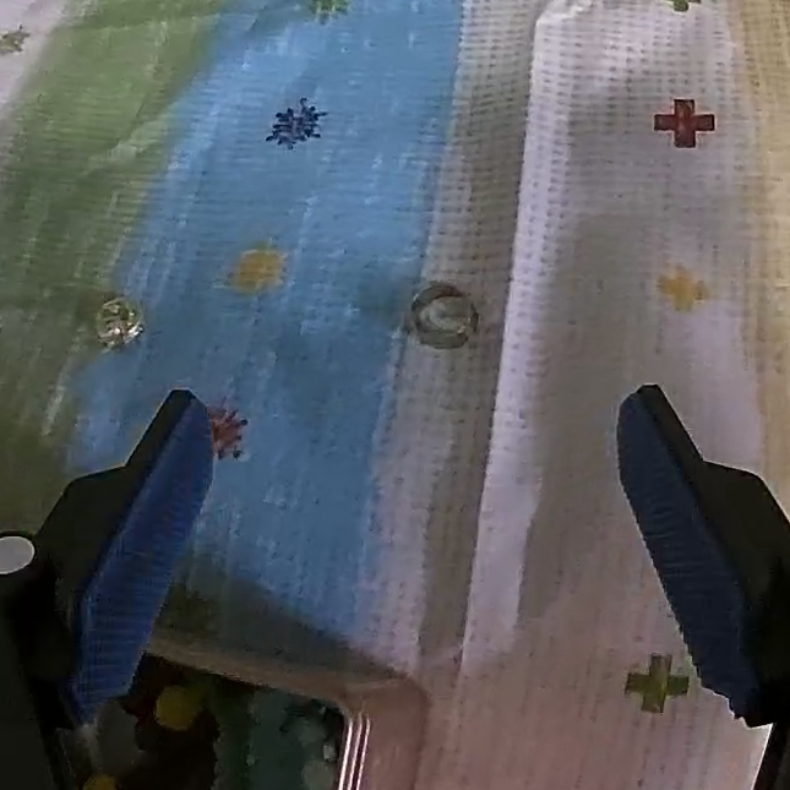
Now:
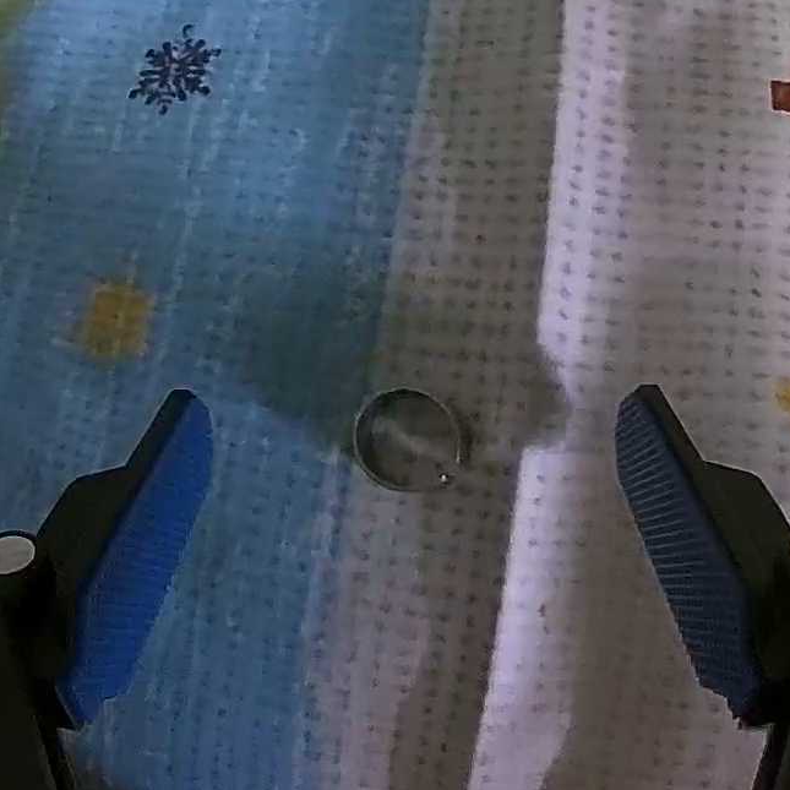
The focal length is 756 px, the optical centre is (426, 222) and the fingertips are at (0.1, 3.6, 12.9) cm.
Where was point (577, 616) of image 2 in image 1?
[544, 418]
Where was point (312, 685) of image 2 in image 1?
[378, 477]
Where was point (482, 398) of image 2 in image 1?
[484, 294]
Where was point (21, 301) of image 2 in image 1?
[189, 264]
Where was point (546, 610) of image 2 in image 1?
[524, 414]
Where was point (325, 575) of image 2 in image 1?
[389, 403]
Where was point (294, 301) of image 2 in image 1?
[375, 250]
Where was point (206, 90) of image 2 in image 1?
[317, 135]
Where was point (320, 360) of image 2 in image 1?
[389, 281]
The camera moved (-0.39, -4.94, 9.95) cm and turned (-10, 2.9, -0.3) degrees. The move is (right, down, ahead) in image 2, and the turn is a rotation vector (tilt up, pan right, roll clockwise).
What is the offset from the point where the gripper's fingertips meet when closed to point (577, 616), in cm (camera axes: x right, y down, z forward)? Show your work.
Same point in image 1: (544, 418)
Lens distortion: too large to triangulate
Estimated depth ~ 11.5 cm
Right of the camera ~ 2.6 cm
Down from the camera ~ 6.7 cm
From the fingertips = (right, down, depth) - fingertips = (2.6, 6.7, 11.5) - (0.1, 3.6, 12.9) = (2.5, 3.1, -1.4) cm
Between the fingers? no
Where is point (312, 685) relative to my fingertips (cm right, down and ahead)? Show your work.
Same point in image 1: (378, 477)
Lens distortion: too large to triangulate
Estimated depth ~ 11.9 cm
Right of the camera ~ -2.1 cm
Down from the camera ~ 8.5 cm
From the fingertips = (right, down, depth) - fingertips = (-2.1, 8.5, 11.9) - (0.1, 3.6, 12.9) = (-2.2, 4.9, -1.0) cm
Between the fingers? no
